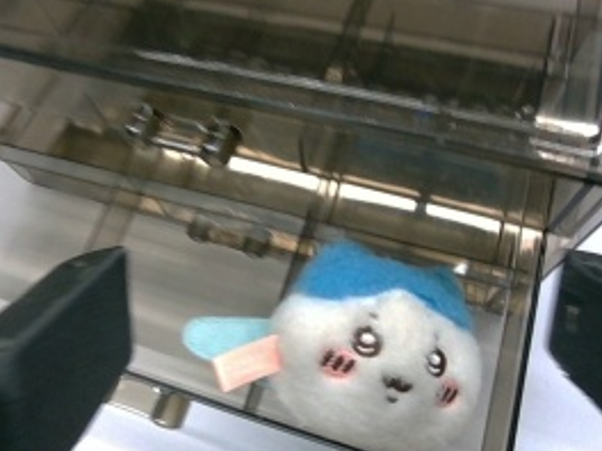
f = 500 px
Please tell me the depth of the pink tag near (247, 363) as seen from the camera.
Around 5.3 in.
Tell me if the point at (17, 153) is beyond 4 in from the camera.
yes
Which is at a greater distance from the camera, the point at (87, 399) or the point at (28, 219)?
Looks like the point at (28, 219).
